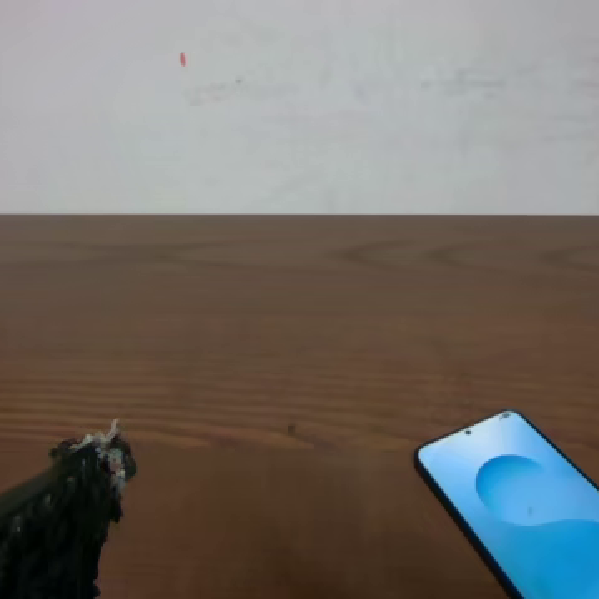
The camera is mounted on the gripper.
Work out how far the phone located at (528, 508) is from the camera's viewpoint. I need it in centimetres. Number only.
27.5
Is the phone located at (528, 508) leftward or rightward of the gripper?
right
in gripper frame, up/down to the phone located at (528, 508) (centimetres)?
14.4 down
